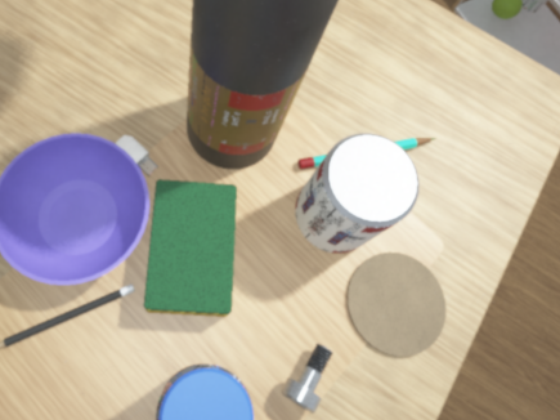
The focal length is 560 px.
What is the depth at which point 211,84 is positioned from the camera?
0.374m

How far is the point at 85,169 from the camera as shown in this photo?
1.583 feet

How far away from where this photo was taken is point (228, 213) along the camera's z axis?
473mm

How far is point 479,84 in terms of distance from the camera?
59.2 centimetres

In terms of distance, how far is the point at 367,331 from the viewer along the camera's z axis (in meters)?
0.499

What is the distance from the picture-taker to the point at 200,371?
0.371 meters

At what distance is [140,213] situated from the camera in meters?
0.462

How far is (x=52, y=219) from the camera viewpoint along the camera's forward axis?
0.473m

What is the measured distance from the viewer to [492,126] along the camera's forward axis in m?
0.580
